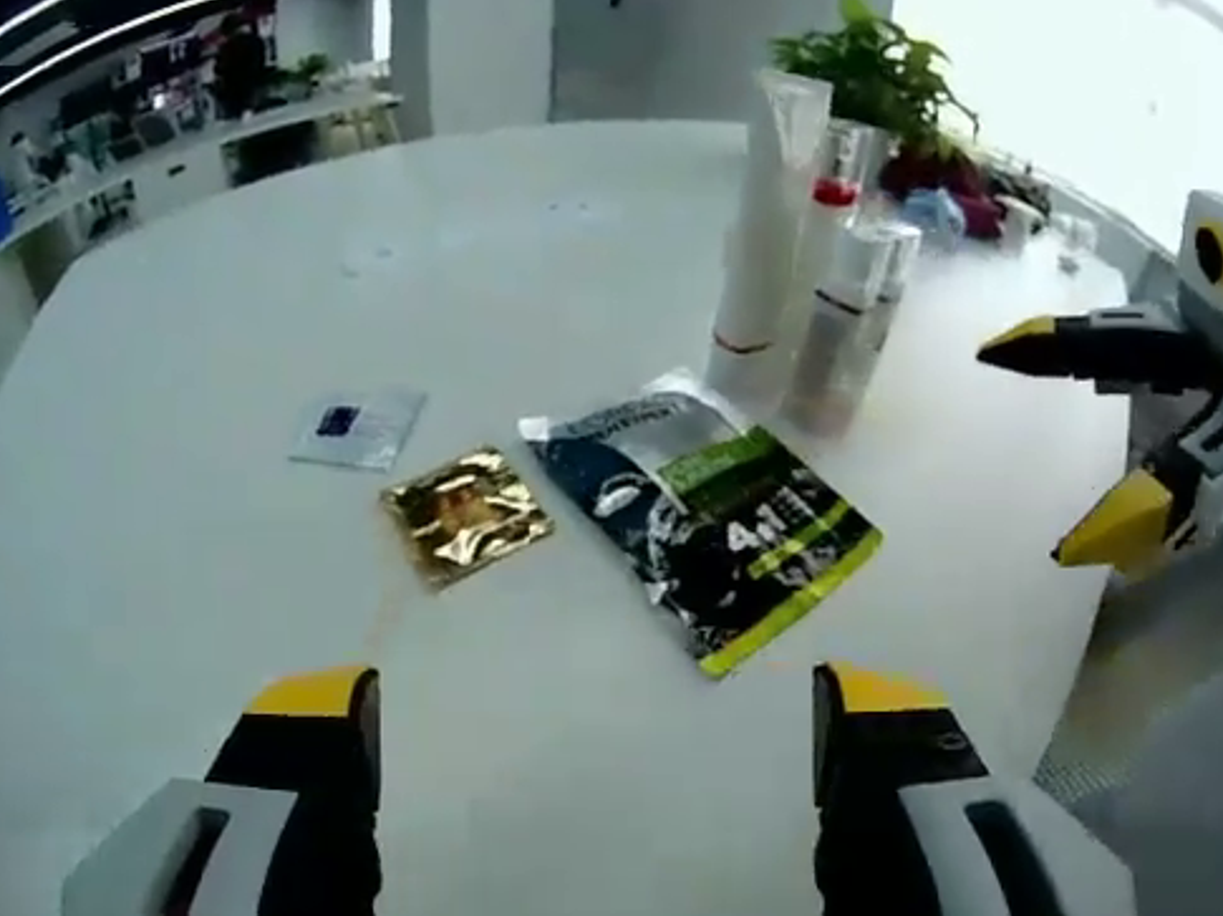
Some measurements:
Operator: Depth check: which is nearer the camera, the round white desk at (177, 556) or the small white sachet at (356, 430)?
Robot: The closer one is the round white desk.
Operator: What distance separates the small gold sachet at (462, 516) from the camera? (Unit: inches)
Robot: Approximately 9.4 inches.
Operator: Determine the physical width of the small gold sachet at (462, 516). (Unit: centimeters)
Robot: 6.2 centimeters or so.
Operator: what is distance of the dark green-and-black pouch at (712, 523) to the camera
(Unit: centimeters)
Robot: I'd estimate 23.5 centimeters.
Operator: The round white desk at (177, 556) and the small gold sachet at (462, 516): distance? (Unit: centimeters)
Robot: I'd say 15.3 centimeters.
